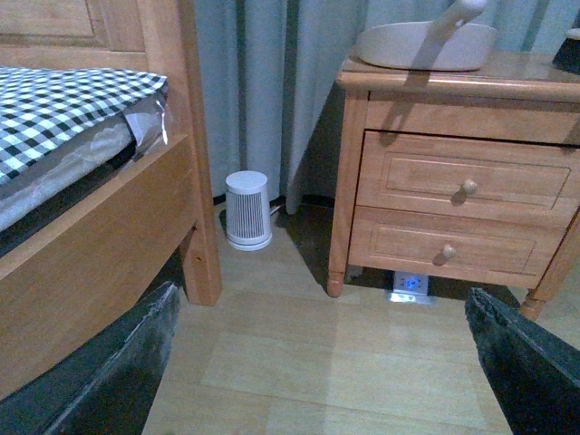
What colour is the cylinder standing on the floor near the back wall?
White
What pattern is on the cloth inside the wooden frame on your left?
It has a dark and white checked pattern.
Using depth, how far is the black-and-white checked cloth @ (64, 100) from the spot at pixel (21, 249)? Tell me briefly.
My estimate is 17.3 cm.
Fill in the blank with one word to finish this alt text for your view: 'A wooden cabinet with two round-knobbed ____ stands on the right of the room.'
drawers
